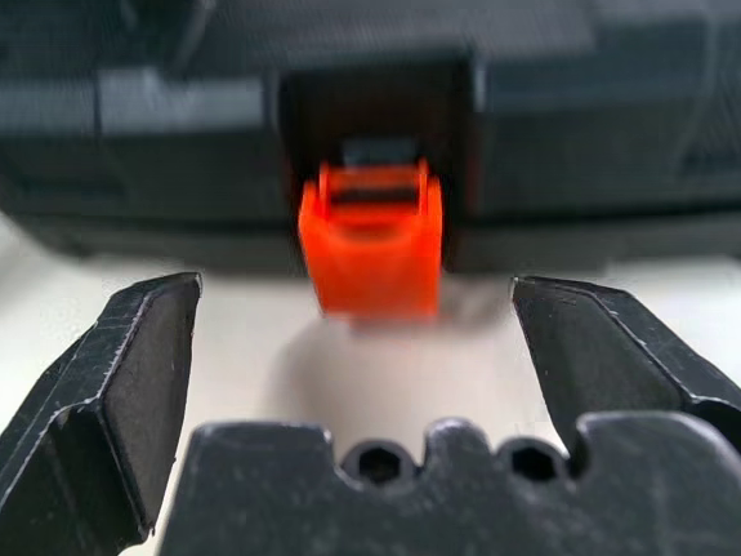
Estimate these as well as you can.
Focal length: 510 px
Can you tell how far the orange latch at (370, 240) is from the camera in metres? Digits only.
0.095
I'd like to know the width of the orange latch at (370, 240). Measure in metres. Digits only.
0.026
